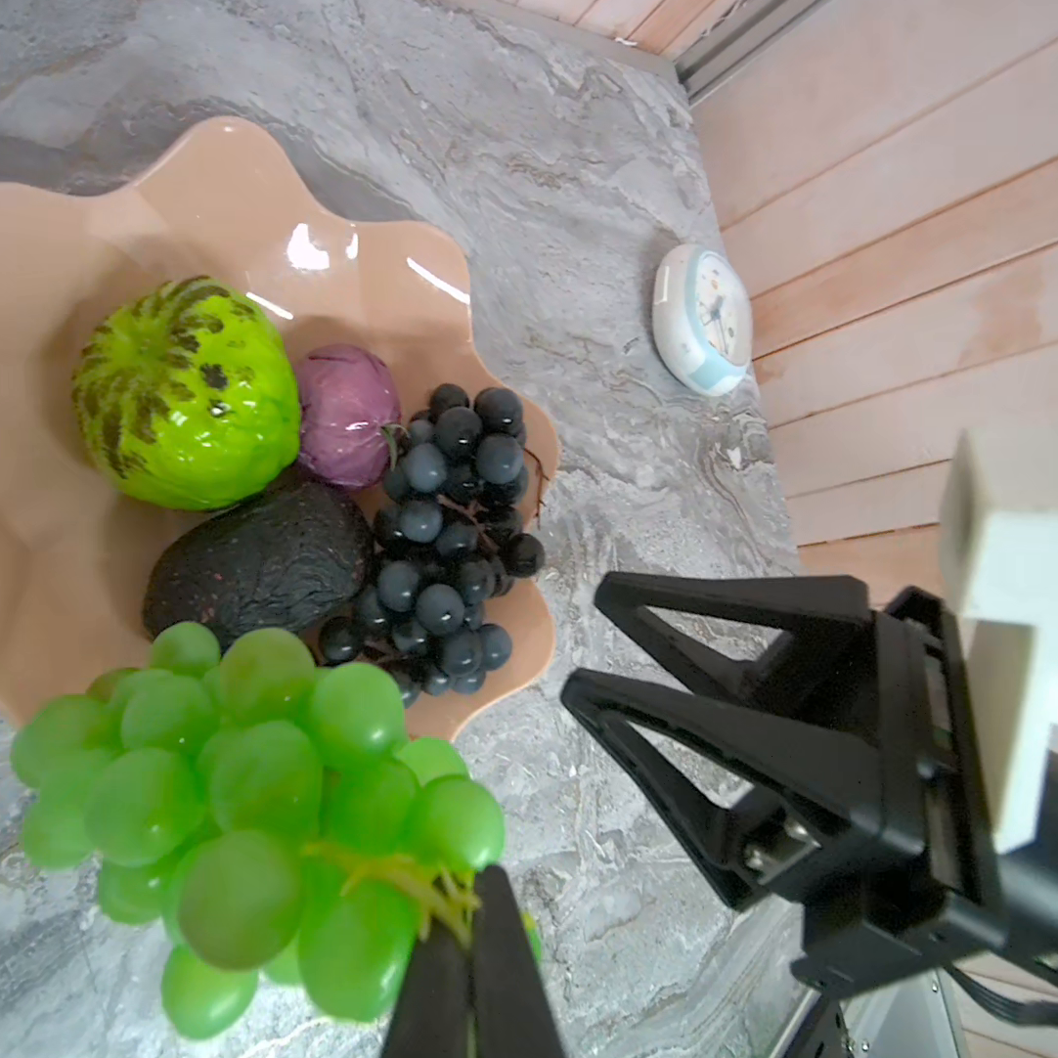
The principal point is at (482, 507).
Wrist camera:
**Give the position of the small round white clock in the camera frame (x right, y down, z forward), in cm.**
(17.7, -15.3, 48.8)

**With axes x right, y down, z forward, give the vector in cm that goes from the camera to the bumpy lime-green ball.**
(-8.7, -3.5, 20.6)

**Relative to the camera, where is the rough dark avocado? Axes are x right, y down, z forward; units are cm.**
(-7.0, 1.1, 23.9)

